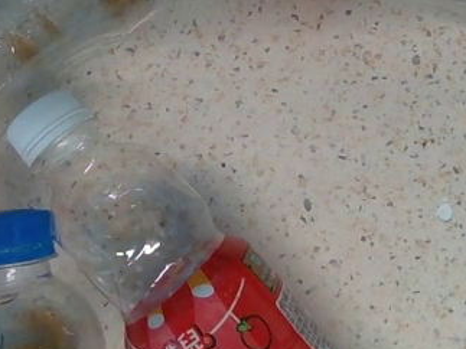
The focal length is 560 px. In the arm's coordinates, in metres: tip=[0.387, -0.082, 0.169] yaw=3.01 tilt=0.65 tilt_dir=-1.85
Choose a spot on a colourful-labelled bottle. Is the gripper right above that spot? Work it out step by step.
Colourful-labelled bottle: at (222, 341)
Where the gripper would land: (222, 248)
Offset right in the image ≈ 0.000 m
Offset up in the image ≈ -0.028 m
Image right, in the arm's axes = (cos(yaw), sin(yaw)) = (cos(3.01), sin(3.01)) = (-0.991, 0.131)
Image up, in the arm's axes = (-sin(yaw), cos(yaw)) = (-0.131, -0.991)
Move = offset right × image right + offset up × image up = 0.000 × (-0.991, 0.131) + (-0.028) × (-0.131, -0.991) = (0.004, 0.028) m
New position = tip + move = (0.387, -0.082) + (0.004, 0.028) = (0.391, -0.054) m
Length of the move = √(0.004² + 0.028²) = 0.028 m
Lined up (within 0.02 m)? 0.028 ≥ 0.02, so no
